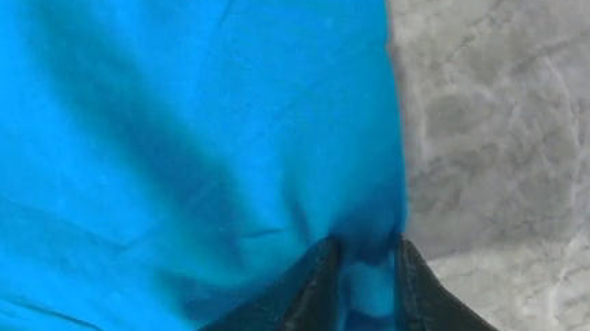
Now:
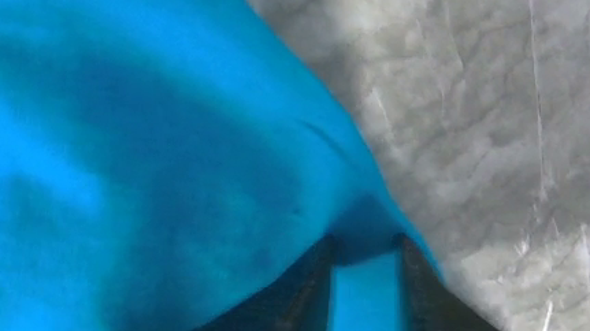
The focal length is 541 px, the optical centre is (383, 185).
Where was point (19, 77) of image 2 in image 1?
out of view
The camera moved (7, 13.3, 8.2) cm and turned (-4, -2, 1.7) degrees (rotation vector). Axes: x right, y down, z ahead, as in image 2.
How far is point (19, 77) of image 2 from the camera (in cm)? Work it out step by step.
Same point in image 1: out of view, so can't triangulate
Estimated depth: about 10.2 cm
